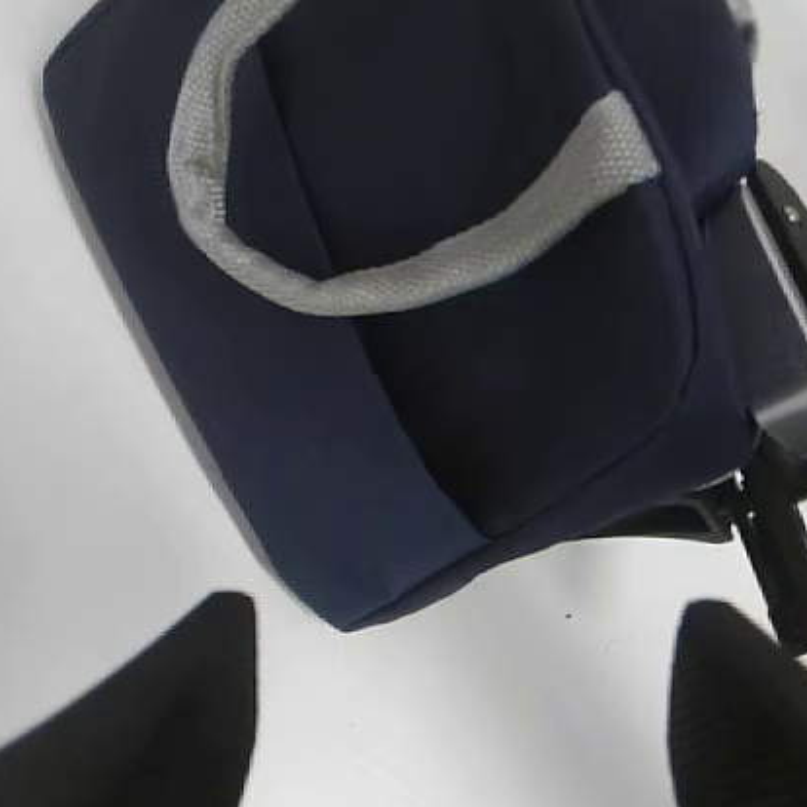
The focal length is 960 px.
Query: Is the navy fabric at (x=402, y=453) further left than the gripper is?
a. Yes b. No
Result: a.
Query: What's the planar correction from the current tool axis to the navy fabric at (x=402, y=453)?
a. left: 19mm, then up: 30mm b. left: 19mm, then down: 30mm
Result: b.
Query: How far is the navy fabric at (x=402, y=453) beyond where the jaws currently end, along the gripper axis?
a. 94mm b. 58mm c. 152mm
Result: c.
